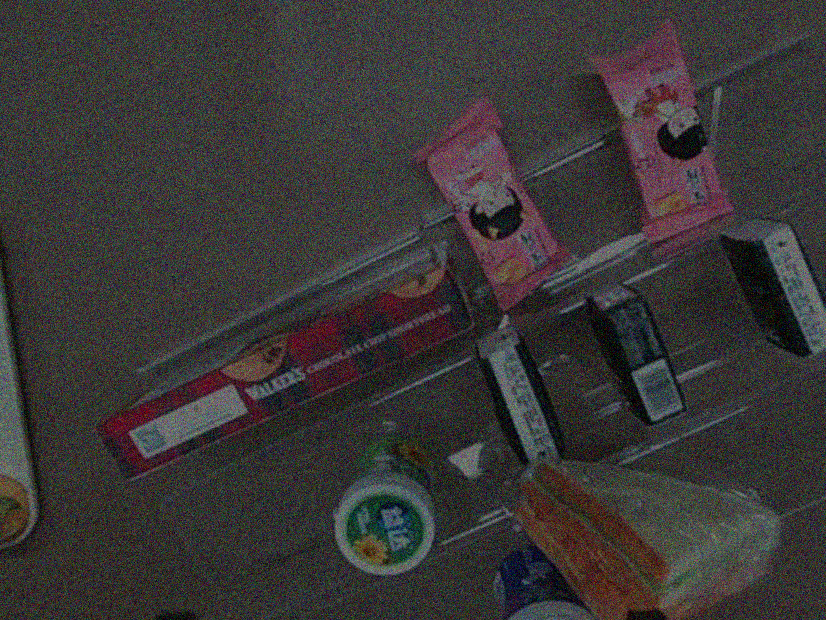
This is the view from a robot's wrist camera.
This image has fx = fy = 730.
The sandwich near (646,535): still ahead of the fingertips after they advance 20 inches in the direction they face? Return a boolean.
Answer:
false
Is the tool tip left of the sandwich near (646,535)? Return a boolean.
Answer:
true
